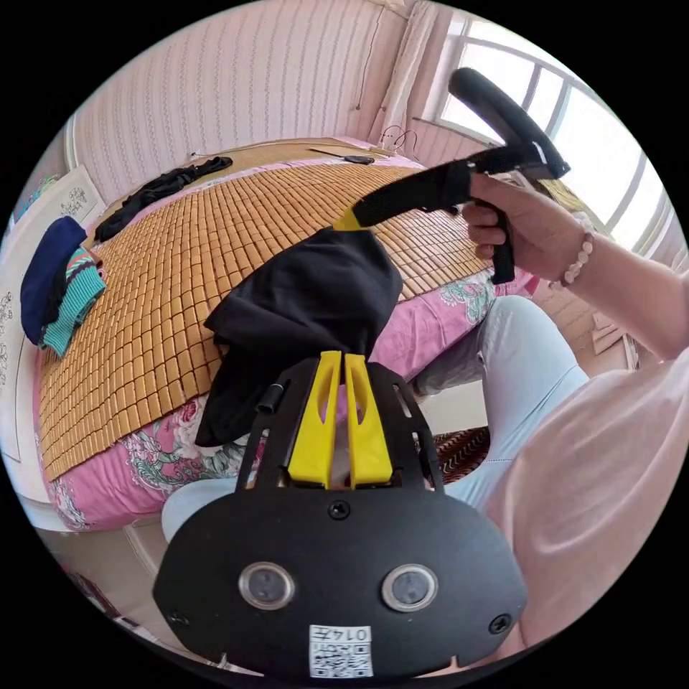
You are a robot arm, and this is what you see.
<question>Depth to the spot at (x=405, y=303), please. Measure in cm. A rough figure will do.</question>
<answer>37 centimetres</answer>
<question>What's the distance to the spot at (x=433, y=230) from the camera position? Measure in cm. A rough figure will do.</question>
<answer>53 centimetres</answer>
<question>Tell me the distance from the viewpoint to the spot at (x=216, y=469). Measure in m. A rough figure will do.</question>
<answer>0.23 metres</answer>
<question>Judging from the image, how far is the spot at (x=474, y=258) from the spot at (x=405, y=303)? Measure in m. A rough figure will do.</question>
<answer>0.36 metres</answer>
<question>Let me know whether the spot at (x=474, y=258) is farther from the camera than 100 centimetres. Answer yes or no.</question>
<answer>No</answer>
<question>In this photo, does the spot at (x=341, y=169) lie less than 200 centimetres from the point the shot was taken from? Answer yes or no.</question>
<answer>Yes</answer>
